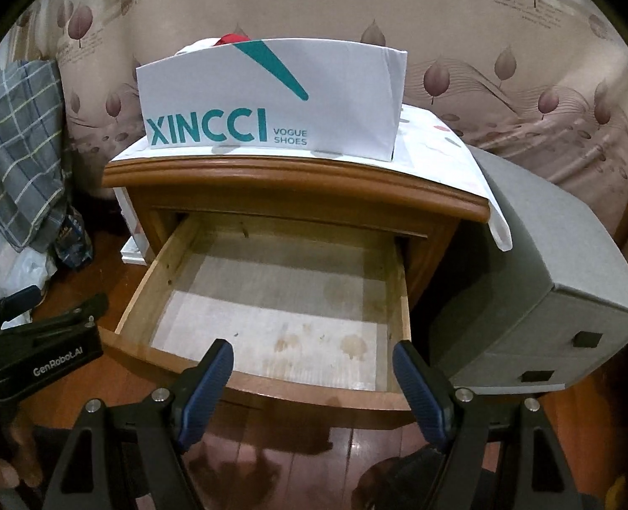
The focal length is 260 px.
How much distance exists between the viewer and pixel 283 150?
0.780 feet

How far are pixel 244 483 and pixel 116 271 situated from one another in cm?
80.2

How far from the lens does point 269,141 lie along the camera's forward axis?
0.795 feet

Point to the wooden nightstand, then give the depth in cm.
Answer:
[274,178], 23.2 cm

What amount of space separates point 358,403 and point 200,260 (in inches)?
14.44

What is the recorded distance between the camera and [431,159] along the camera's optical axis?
0.26 metres

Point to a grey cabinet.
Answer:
(546, 275)

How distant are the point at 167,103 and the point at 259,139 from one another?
12.3 centimetres

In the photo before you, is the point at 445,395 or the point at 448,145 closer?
the point at 445,395

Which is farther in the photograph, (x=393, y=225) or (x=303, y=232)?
(x=303, y=232)

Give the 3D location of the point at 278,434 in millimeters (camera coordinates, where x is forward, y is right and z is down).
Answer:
(444, -75, 375)

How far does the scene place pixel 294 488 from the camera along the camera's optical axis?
1.171 ft

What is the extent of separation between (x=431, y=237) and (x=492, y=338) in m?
0.17

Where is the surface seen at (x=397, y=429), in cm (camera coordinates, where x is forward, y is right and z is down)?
(45.7, 18.9, 38.6)

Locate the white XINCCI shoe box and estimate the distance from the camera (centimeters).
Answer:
(274,99), 20.8 centimeters

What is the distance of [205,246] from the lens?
0.45 m

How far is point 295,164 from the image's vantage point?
228 millimetres

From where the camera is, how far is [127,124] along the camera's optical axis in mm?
552

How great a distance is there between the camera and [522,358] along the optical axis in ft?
0.96

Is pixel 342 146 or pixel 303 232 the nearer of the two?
pixel 342 146
